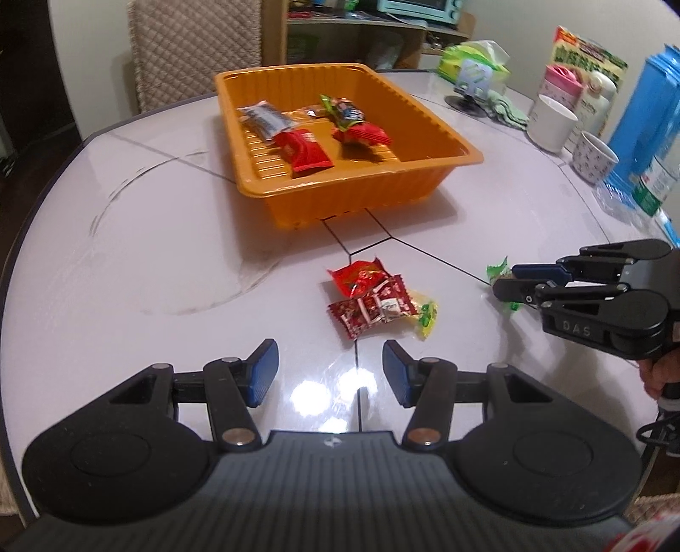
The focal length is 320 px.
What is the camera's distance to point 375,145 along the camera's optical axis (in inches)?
14.18

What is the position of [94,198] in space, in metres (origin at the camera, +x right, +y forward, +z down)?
(-0.268, 0.277, -0.078)

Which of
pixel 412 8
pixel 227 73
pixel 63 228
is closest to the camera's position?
pixel 63 228

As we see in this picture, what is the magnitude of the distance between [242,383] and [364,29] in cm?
156.3

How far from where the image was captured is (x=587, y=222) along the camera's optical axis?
1.110 ft

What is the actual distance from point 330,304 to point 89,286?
0.21m

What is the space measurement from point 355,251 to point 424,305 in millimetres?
75

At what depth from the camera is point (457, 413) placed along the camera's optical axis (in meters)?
0.19

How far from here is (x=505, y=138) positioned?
1.470ft

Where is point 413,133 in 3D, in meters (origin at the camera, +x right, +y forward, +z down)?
(0.090, 0.323, -0.151)

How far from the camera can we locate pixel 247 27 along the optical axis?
78.8 cm

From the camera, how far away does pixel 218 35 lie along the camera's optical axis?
2.517 ft

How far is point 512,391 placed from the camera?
0.08m

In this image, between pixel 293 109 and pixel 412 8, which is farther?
pixel 412 8

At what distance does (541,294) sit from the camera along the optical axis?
0.18 meters

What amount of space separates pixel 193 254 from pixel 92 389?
138 millimetres

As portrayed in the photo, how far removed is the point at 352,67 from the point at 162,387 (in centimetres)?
45.5

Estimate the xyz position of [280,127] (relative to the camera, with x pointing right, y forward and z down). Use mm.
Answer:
(-59, 333, -161)

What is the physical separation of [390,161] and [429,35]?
1.20 metres

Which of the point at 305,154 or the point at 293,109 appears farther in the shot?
the point at 293,109

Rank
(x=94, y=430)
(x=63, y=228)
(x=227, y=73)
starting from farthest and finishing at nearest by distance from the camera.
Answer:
(x=227, y=73) > (x=63, y=228) > (x=94, y=430)

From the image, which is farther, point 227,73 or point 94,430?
point 227,73

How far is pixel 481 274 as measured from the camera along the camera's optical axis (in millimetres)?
261
